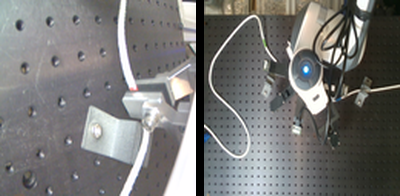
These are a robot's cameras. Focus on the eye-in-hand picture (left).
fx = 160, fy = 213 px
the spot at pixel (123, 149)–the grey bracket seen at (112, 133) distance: 0.016 m
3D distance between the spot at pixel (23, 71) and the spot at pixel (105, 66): 0.074 m
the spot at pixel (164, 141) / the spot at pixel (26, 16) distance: 0.211 m
